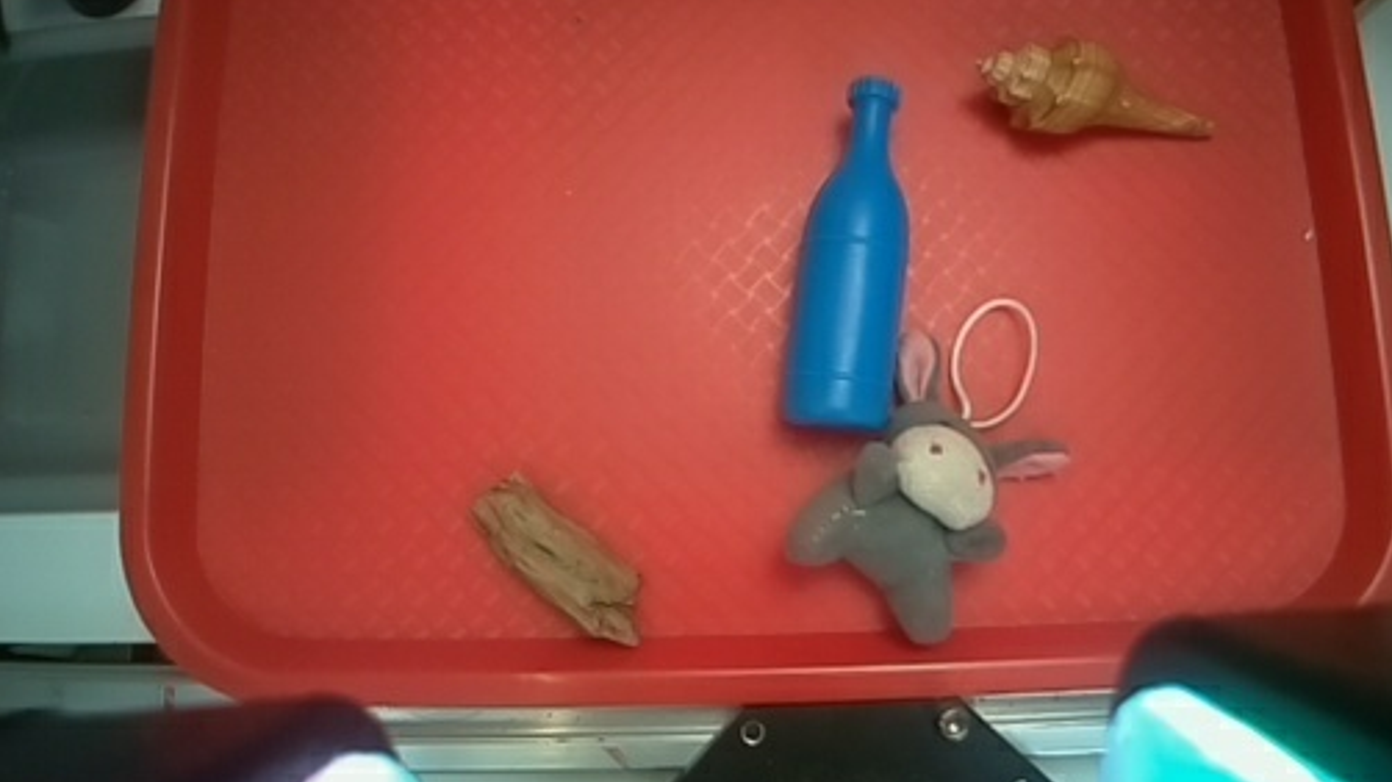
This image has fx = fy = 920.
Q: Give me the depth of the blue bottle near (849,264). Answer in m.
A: about 0.268m
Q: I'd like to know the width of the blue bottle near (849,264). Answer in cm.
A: about 3.1cm
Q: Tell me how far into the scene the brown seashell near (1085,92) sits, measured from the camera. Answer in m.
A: about 0.279m
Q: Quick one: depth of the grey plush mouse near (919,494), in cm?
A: about 25.2cm
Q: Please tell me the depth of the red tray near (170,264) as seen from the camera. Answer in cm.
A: about 27.9cm
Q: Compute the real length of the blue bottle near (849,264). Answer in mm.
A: about 109mm
